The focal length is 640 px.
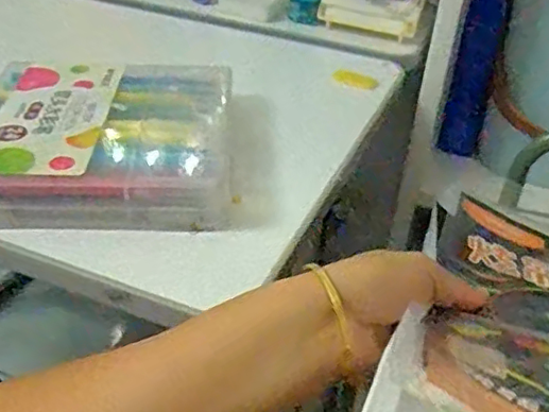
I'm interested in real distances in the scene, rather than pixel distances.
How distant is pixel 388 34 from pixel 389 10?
0.96 inches

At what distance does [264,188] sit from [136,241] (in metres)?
0.115

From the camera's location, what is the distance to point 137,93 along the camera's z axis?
48.0 cm

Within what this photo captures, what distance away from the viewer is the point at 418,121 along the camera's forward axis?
0.624 m

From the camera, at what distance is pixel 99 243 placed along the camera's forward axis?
0.405 m

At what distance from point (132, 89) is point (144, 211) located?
0.134 m

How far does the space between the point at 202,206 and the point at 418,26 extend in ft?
1.217

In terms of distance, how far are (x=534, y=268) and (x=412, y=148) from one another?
0.743ft

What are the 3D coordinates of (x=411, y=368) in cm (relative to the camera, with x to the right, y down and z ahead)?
(6.1, 7.2, 28.4)

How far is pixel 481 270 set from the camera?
406 millimetres

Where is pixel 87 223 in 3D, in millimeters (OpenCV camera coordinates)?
(-116, 11, 397)

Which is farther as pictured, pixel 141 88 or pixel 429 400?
pixel 141 88

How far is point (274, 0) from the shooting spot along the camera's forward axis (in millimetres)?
707

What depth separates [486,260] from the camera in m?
0.417

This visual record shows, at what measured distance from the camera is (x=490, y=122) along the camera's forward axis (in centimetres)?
66.6

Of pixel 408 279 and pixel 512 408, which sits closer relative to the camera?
pixel 512 408

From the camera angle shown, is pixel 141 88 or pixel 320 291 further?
pixel 141 88

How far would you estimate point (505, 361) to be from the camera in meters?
0.302

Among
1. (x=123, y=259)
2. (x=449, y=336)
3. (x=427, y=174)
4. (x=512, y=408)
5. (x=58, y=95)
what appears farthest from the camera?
(x=427, y=174)

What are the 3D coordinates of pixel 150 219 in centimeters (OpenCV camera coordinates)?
(-7.7, 0.8, 39.4)

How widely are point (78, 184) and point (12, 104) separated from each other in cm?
11.4

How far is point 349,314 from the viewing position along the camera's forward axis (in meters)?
0.322

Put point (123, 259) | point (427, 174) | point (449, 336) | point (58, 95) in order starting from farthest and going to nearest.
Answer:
point (427, 174), point (58, 95), point (123, 259), point (449, 336)
